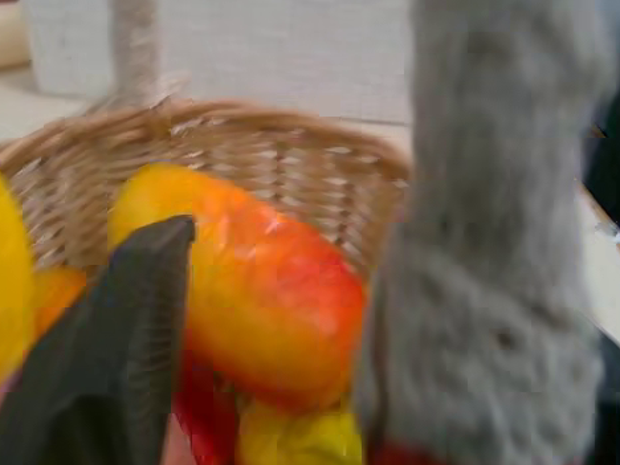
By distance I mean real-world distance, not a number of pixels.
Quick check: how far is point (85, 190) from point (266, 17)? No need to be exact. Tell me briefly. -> It comes to 0.21 m.
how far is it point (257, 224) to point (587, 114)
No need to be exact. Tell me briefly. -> Close to 0.12 m.
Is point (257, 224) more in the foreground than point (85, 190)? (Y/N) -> Y.
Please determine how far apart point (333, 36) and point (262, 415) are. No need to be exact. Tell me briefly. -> Roughly 0.29 m.
